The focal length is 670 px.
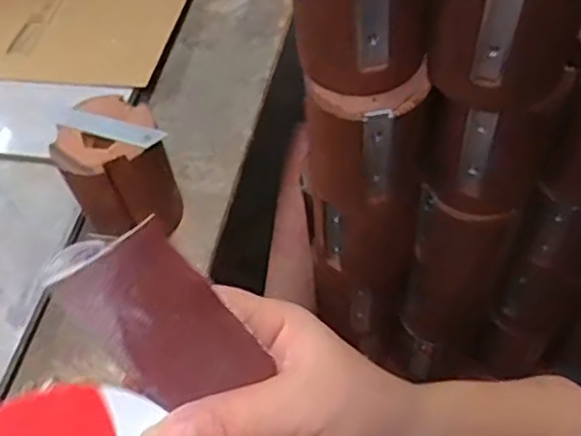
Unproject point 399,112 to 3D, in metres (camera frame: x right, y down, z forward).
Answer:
(0.065, -0.062, 0.405)

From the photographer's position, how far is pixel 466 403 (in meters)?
0.287

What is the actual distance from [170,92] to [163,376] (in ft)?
1.530

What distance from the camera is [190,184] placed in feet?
1.951

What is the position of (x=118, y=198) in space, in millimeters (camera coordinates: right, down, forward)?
(-126, -13, 494)

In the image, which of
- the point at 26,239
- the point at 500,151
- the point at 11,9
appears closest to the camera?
the point at 500,151

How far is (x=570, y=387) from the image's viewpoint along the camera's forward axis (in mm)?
315

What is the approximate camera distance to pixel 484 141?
1.397 feet

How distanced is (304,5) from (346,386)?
0.226 metres

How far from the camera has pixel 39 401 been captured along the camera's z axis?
0.218 metres

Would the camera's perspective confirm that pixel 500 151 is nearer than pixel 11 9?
Yes

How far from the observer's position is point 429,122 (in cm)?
43.6

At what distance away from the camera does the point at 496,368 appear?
2.329 ft

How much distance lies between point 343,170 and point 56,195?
0.263 meters

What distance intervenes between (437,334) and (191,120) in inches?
12.55

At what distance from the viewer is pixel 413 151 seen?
0.464m

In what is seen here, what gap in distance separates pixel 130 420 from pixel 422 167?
30.1cm

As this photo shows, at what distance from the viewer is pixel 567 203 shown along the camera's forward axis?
47.5cm

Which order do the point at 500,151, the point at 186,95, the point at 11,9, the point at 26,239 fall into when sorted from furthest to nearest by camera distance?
the point at 11,9 → the point at 186,95 → the point at 26,239 → the point at 500,151

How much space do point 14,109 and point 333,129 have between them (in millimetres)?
345

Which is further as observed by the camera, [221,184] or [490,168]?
[221,184]

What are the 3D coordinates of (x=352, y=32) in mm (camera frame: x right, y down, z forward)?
(34, -102, 383)
